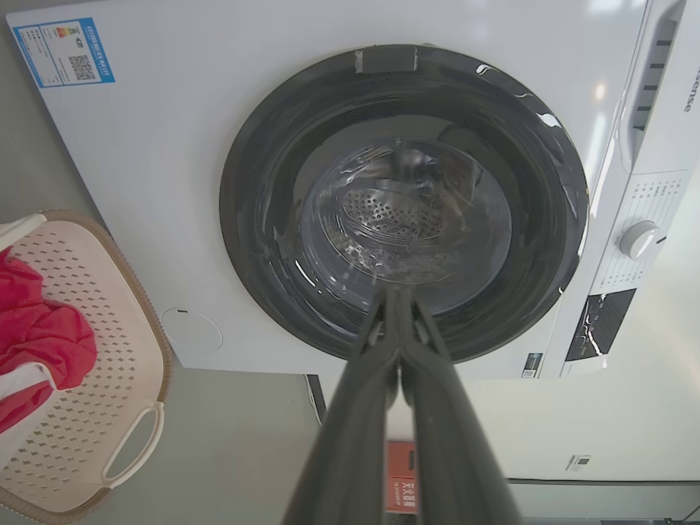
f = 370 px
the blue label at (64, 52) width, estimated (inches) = 2.9
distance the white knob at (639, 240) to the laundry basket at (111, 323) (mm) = 777
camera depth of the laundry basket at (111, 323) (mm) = 496
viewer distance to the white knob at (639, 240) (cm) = 55.8
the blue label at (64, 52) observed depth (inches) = 17.2
